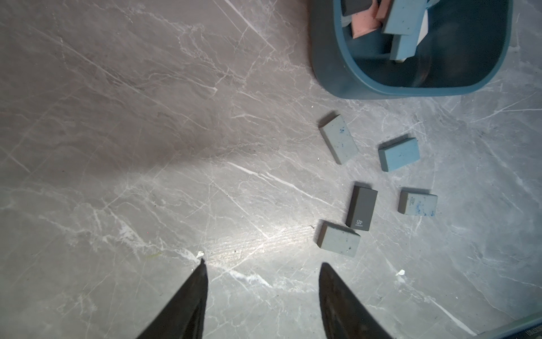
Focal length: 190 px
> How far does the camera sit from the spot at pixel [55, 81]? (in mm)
About 157 millimetres
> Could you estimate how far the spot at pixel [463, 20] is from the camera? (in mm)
About 185 millimetres
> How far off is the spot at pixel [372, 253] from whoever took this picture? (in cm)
About 23 centimetres
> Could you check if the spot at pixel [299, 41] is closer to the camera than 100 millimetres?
No
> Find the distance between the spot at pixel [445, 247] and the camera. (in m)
About 0.25 metres
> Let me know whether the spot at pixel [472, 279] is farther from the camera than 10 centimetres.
Yes
